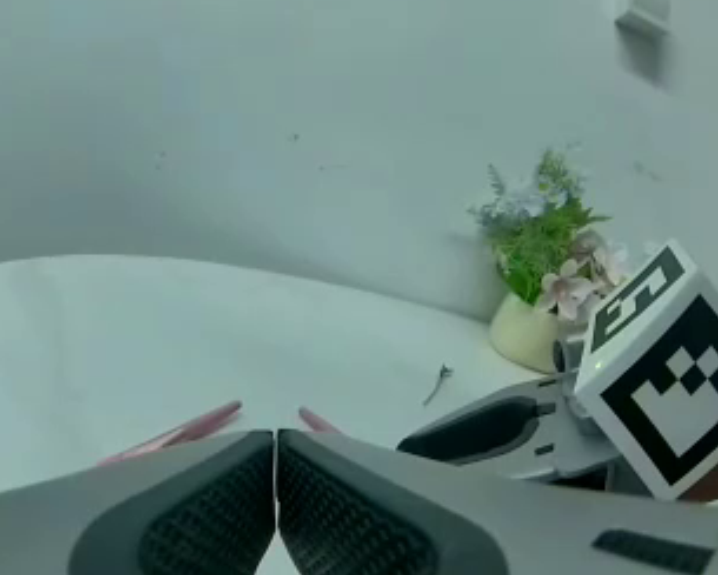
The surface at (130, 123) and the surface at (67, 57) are 10.0 inches apart.
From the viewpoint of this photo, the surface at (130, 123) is 21.7 inches away.
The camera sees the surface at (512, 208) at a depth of 18.4 inches.
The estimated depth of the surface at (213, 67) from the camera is 20.5 inches.
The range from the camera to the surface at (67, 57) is 19.9 inches.
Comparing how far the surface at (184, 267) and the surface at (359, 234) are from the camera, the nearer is the surface at (184, 267).
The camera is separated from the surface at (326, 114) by 21.3 inches.
